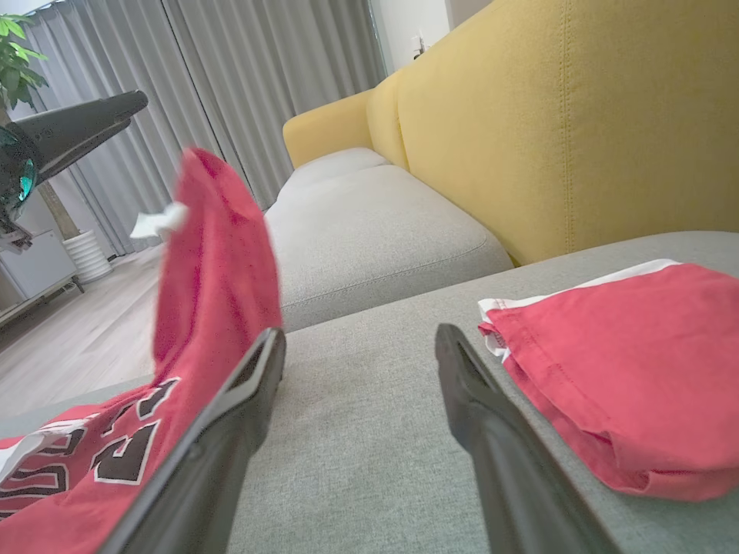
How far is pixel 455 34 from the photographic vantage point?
819 mm

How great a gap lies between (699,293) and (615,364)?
8.4cm

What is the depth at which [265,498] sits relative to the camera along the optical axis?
205 mm

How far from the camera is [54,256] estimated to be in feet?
8.136

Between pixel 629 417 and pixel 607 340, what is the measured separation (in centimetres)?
5.8

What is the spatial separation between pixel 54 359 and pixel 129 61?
2.709m

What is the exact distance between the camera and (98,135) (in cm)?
26.6

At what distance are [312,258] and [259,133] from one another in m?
3.152

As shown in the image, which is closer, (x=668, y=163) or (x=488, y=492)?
(x=488, y=492)

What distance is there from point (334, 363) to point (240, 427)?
0.811 feet

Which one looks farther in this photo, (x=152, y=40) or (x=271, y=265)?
(x=152, y=40)

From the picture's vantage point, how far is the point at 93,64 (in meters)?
3.120

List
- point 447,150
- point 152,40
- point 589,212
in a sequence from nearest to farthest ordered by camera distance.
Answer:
1. point 589,212
2. point 447,150
3. point 152,40

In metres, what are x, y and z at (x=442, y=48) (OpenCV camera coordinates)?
(0.163, -0.514, 0.894)

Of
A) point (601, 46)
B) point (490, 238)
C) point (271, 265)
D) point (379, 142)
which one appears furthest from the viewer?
point (379, 142)

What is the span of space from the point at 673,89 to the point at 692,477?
1.584 feet

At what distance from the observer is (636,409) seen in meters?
0.169

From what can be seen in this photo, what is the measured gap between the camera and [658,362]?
192mm

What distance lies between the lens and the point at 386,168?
1432 mm

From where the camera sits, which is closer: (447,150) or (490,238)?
(490,238)

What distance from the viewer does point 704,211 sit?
51.1 cm

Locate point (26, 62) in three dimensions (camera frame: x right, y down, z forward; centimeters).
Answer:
(-238.9, -150.4, 255.6)

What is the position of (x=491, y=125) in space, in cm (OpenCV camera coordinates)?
(19.7, -24.5, 64.0)
